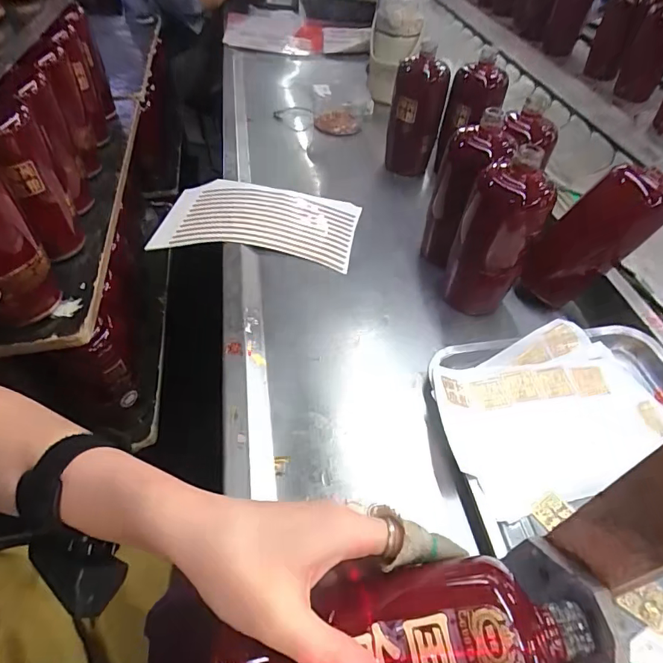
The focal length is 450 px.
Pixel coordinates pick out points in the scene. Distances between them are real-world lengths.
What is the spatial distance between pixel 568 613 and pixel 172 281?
56.9 cm

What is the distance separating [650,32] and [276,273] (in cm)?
102.4

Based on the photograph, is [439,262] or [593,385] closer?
[593,385]

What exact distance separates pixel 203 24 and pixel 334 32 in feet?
1.454

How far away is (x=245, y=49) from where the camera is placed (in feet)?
3.707

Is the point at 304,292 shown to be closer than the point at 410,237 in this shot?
Yes

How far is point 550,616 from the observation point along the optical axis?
0.774 ft

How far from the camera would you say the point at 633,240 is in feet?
1.675

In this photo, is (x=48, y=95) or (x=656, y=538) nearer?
(x=656, y=538)

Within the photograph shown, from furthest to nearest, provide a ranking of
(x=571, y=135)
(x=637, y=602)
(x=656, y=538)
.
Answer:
(x=571, y=135)
(x=637, y=602)
(x=656, y=538)

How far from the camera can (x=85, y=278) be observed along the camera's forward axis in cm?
50.3

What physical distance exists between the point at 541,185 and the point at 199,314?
45.1 centimetres

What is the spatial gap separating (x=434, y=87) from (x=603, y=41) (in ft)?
2.262

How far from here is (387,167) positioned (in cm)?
80.0

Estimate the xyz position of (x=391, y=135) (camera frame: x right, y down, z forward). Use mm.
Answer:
(102, -332, 765)

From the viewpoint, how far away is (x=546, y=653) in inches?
8.91

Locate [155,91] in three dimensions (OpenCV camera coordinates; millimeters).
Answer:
(-393, -536, 1011)

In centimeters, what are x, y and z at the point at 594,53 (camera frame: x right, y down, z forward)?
(64.7, -68.3, 111.0)

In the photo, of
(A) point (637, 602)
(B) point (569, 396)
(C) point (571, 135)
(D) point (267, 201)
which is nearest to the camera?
(A) point (637, 602)

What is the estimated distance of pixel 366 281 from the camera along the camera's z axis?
1.940ft

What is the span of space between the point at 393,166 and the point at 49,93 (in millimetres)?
515

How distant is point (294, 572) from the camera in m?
0.218

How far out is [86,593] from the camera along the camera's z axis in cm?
27.2
